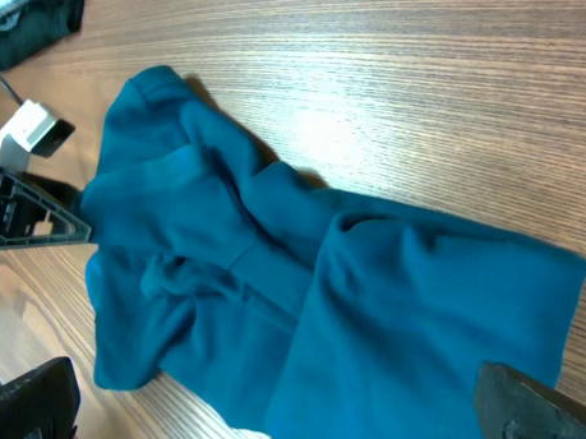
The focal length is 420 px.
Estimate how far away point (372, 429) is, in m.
0.208
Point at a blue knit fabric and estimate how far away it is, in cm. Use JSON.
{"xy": [323, 301], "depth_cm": 22.7}
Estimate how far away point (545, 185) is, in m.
0.202
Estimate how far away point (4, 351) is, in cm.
66.0
